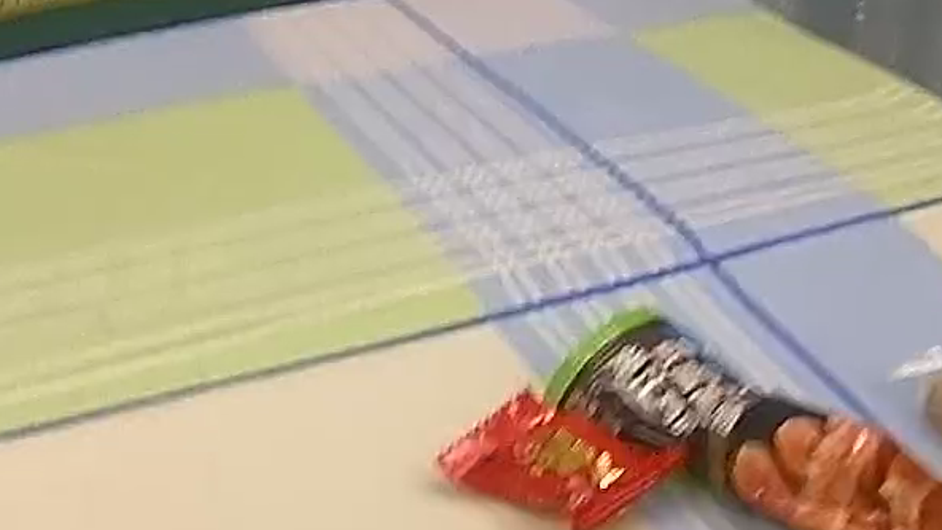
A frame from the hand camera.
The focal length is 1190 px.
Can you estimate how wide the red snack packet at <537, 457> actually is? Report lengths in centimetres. approximately 2.4 centimeters
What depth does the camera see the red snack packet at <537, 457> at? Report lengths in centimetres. approximately 26.6 centimeters
